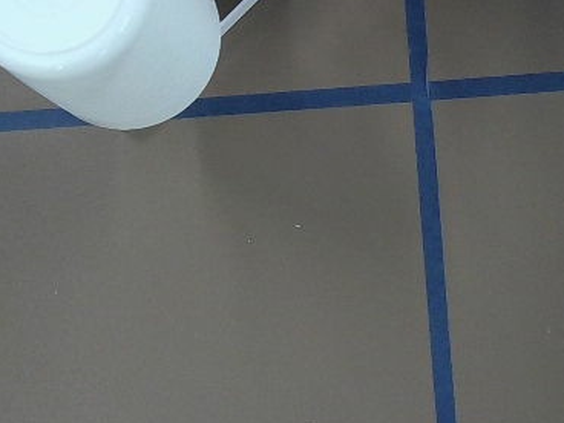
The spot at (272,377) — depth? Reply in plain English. Depth: 36.1 centimetres.
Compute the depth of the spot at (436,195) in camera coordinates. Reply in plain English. The depth is 35.4 centimetres.
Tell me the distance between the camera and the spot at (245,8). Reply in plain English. 35.5 centimetres from the camera.
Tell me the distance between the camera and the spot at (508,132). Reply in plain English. The depth is 35.1 centimetres.
